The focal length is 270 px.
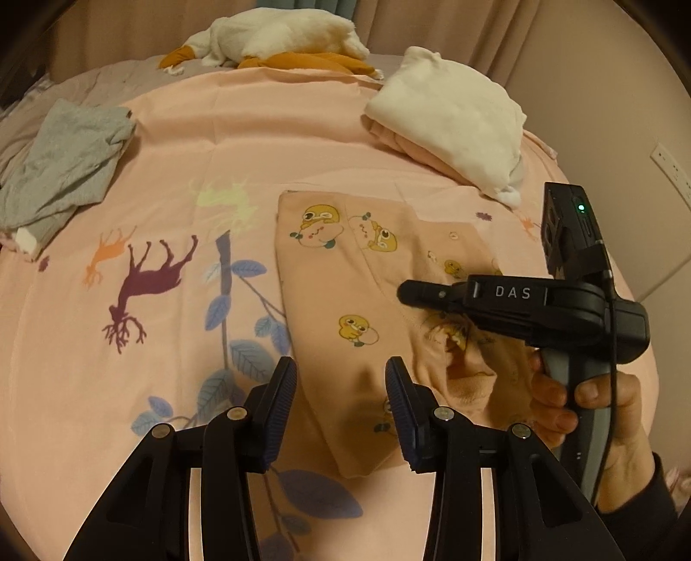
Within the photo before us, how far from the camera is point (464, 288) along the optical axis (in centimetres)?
16.1

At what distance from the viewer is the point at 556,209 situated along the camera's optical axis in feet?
0.413

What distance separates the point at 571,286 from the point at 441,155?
321mm

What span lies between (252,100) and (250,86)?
37mm

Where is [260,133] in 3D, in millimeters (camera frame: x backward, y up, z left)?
(-330, 242, 125)

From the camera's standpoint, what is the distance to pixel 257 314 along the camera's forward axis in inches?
7.89

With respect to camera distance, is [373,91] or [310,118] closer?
[310,118]

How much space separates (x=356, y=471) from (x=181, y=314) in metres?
0.172

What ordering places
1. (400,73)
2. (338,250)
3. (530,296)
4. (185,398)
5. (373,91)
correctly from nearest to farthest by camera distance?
1. (530,296)
2. (185,398)
3. (338,250)
4. (400,73)
5. (373,91)

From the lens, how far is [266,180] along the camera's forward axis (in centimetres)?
28.7

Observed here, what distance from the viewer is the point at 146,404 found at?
142 mm

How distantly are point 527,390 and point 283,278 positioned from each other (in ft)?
0.806

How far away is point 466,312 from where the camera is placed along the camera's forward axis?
15.6 centimetres

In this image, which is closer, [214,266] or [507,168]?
[214,266]

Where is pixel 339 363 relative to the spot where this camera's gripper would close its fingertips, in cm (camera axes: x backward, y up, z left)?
(-3.0, -0.6, 0.3)

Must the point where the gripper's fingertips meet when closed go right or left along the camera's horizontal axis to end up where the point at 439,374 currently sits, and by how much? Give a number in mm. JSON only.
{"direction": "right", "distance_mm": 62}

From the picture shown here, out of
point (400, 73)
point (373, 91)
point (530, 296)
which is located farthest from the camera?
point (373, 91)

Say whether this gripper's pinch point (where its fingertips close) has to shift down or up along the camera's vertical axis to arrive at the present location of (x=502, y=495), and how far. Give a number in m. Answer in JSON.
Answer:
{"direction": "down", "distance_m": 0.022}

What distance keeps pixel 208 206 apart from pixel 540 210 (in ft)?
1.885

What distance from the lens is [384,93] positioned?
305 millimetres

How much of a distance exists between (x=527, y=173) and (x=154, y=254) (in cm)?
67.4

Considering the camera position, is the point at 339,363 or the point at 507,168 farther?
the point at 507,168

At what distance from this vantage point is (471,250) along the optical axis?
277mm

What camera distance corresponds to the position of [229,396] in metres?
0.163

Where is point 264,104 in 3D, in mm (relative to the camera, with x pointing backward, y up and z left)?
(-312, 289, 121)

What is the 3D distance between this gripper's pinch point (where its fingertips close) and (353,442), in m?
0.051

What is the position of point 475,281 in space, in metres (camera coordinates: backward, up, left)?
(-0.149, 0.009, -0.080)
